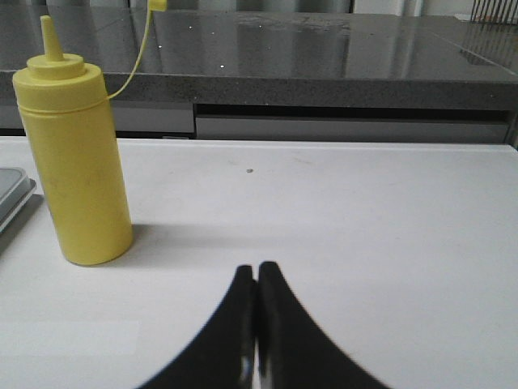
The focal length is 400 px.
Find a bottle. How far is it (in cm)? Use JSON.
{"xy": [61, 96], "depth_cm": 27.5}
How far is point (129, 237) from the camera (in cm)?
36.6
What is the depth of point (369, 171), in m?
0.511
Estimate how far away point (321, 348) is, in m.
0.073
